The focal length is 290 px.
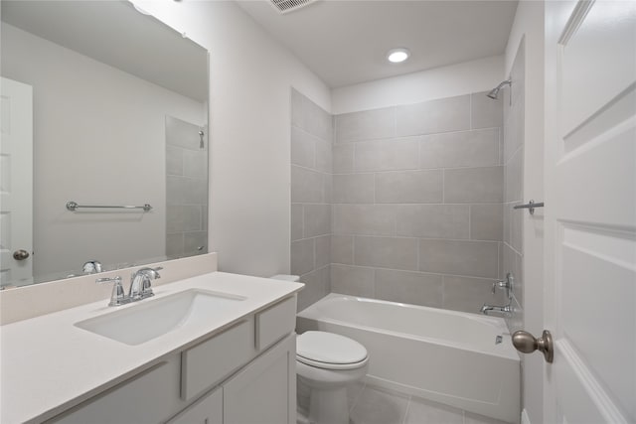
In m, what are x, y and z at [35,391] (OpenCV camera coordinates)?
(-0.55, 0.35, 0.55)

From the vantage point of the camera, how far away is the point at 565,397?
532mm

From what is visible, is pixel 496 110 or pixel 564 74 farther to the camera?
pixel 496 110

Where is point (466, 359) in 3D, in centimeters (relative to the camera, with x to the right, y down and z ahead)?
(92, 92, 177)

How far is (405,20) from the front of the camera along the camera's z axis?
1873mm

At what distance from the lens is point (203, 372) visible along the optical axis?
0.80m

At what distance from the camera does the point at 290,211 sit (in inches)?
89.7

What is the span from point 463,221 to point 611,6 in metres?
2.22

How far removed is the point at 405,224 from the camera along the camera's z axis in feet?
8.59

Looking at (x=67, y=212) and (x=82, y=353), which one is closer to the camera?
(x=82, y=353)

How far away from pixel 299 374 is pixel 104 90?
5.37 feet

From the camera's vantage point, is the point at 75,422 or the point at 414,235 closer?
the point at 75,422

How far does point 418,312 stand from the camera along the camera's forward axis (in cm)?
249

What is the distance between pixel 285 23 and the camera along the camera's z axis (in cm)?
191

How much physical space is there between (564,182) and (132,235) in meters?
1.45

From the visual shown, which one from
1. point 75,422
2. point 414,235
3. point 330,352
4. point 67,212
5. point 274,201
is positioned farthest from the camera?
point 414,235

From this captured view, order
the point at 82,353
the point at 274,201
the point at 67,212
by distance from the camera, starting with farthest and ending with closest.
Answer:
the point at 274,201 → the point at 67,212 → the point at 82,353

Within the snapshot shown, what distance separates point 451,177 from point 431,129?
45 centimetres

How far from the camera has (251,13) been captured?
1.83 m

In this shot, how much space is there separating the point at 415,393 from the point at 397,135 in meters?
2.05

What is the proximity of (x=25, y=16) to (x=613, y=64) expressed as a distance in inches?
60.5

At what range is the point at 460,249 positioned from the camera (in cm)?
243

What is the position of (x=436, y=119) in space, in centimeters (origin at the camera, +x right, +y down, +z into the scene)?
(103, -80, 248)
